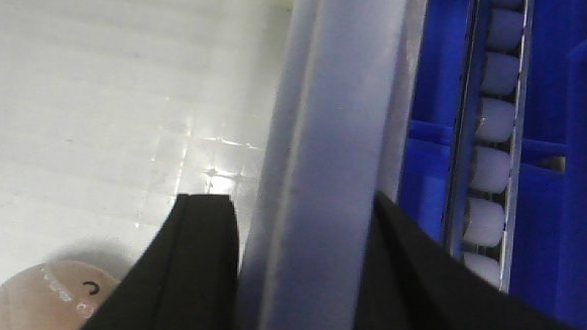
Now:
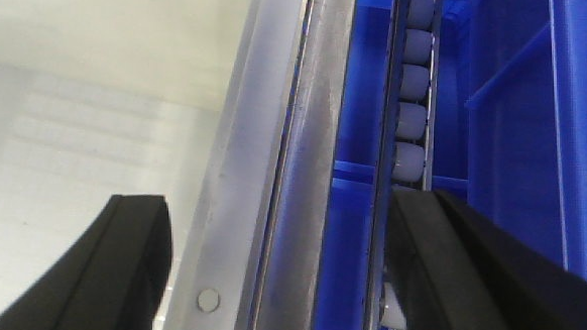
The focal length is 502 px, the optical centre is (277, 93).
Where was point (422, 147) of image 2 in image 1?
[511, 104]
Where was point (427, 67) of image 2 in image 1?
[520, 11]
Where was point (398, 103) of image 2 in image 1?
[485, 53]
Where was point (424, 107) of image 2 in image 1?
[515, 58]
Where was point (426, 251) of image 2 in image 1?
on the gripper
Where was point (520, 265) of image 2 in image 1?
on the gripper
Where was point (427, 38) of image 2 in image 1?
out of view
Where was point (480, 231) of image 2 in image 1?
on the gripper
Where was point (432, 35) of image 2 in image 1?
out of view
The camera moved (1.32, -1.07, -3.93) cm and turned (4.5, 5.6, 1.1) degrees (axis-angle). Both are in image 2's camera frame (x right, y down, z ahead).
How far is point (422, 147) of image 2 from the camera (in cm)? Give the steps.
Same point in image 1: (511, 104)
Lens distortion: small
Corrected for the turn = (511, 104) rotated by (-4.5, -5.6, -1.1) degrees = (455, 139)
Shift in x = 455 - 422 = 33 px
Pixels from centre = 455 - 277 = 178 px
Depth = (focal length · move right - pixels from centre · move ahead) / shift = (502 · 1.32 - 178 · (-3.93)) / 33 = (662.64 - (-699.54)) / 33 = 1362.18 / 33 = 41.3 cm
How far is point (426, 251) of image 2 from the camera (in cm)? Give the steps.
Same point in image 1: it moves with the camera, so can't triangulate
Estimated depth ≈ 9.5 cm
